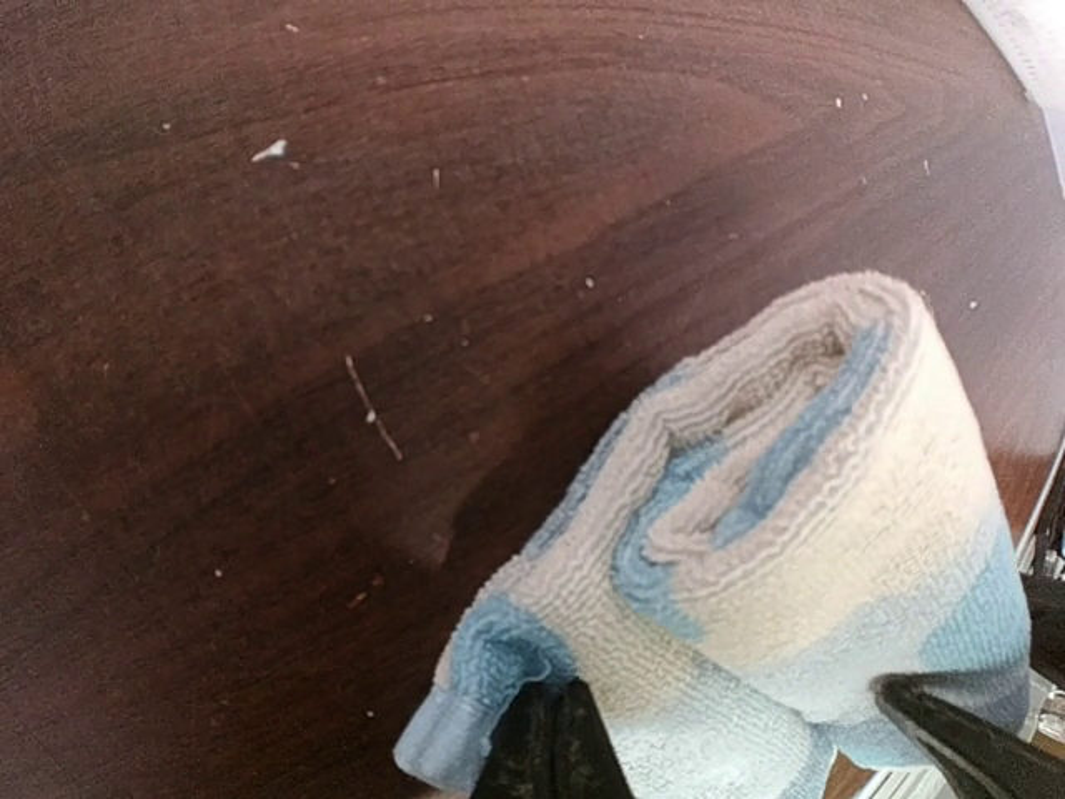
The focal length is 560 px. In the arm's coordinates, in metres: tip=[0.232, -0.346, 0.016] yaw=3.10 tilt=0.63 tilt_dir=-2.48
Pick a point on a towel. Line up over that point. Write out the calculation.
Towel: pixel (782, 533)
Spot straight below the gripper: (528, 684)
Error right in the image ≈ 0.015 m
Error up in the image ≈ 0.039 m
Image right, in the arm's axes = (cos(yaw), sin(yaw)) = (cos(3.10), sin(3.10)) = (-0.999, 0.042)
Image up, in the arm's axes = (-sin(yaw), cos(yaw)) = (-0.042, -0.999)
Move = error right · image right + error up · image up = 0.015 · (-0.999, 0.042) + 0.039 · (-0.042, -0.999) = (-0.017, -0.038) m
New position = tip + move = (0.232, -0.346) + (-0.017, -0.038) = (0.215, -0.384) m
Distance to move = √((-0.017)² + (-0.038)²) = 0.042 m
Lined up before the move (within 0.02 m)? 0.042 ≥ 0.02, so no
